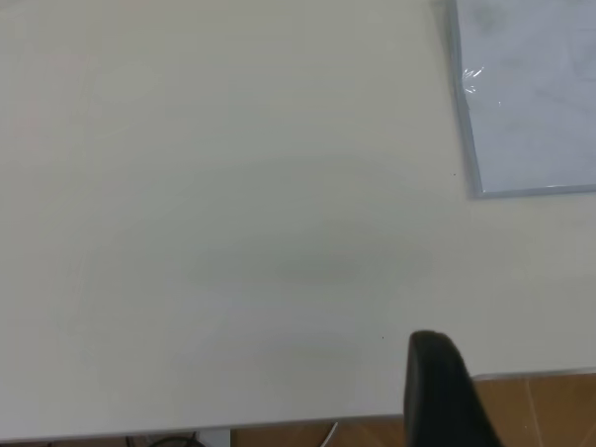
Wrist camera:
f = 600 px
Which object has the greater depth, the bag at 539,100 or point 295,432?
point 295,432

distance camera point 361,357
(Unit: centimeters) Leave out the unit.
45.9

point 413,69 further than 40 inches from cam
Nope.

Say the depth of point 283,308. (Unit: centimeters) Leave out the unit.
47.9

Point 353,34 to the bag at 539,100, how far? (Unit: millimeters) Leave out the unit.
188

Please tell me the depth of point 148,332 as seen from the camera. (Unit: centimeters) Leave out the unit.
47.3

